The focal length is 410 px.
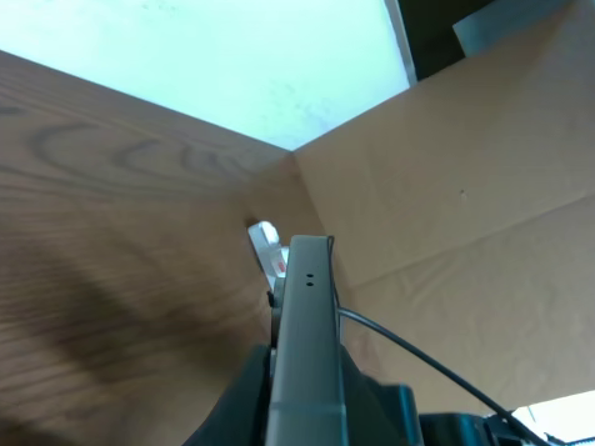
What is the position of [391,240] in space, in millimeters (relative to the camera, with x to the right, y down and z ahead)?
(242, 45, 1039)

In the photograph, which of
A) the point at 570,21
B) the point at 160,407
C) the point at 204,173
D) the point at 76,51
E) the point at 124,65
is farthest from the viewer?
the point at 570,21

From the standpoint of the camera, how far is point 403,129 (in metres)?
1.02

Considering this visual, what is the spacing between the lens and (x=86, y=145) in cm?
44.8

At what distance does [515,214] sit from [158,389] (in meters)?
0.85

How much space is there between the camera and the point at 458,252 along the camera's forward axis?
0.98m

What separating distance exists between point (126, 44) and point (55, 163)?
0.536 feet

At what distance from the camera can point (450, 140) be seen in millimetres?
975

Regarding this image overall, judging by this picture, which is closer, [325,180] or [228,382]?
[228,382]

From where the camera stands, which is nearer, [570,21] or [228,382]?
[228,382]

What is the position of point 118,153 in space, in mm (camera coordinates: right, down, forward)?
(-216, -84, 490)

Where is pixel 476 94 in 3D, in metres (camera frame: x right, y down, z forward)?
(0.422, -0.303, 0.947)

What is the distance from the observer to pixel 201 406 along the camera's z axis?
442 millimetres

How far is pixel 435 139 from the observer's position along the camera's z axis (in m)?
0.99

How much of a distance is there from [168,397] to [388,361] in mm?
796

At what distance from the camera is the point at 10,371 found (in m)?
0.29

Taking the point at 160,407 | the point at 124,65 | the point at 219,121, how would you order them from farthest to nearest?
the point at 219,121, the point at 124,65, the point at 160,407

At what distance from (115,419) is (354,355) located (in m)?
0.71

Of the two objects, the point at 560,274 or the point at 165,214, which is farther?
the point at 560,274

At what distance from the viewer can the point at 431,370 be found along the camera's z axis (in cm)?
104.0

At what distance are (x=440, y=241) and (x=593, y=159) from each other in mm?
368

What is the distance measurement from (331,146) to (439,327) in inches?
21.31

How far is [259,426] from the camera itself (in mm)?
67
